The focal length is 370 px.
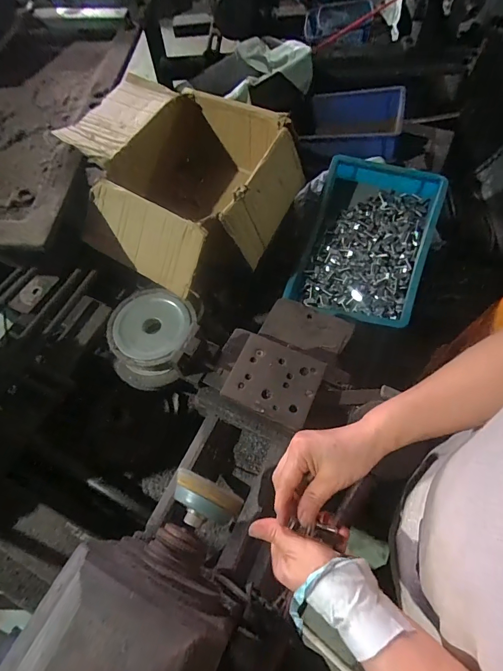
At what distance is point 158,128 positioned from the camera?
78.0 cm

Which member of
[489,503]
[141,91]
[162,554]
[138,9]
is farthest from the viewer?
[138,9]

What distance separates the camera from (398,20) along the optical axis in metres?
1.213

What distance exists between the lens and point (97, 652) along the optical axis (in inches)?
10.51

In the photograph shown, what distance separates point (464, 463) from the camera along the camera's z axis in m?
0.280

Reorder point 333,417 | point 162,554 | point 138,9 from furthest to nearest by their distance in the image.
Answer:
point 138,9
point 333,417
point 162,554

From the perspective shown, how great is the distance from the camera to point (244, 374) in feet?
1.569

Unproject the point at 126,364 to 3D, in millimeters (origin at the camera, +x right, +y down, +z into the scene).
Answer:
(-223, 52, 665)

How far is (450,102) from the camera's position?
54.13 inches

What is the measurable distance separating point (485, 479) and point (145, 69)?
6.443 ft

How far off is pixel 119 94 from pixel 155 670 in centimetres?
96.6

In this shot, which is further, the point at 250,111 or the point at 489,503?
the point at 250,111

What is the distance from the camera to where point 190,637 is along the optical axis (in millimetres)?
276

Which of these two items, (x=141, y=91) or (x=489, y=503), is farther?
(x=141, y=91)

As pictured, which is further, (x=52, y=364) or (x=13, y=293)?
(x=13, y=293)

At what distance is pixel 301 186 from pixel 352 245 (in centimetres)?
18.4

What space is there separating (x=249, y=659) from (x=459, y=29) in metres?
1.484

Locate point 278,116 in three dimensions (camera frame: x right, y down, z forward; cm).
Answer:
(5.6, -44.9, 76.6)

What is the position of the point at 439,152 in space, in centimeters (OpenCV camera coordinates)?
(51.0, -49.4, 100.9)

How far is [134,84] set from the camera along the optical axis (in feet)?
2.761

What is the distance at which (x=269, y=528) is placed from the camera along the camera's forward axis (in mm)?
365

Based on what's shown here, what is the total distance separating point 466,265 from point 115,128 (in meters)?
1.342

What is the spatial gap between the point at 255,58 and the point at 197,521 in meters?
1.258
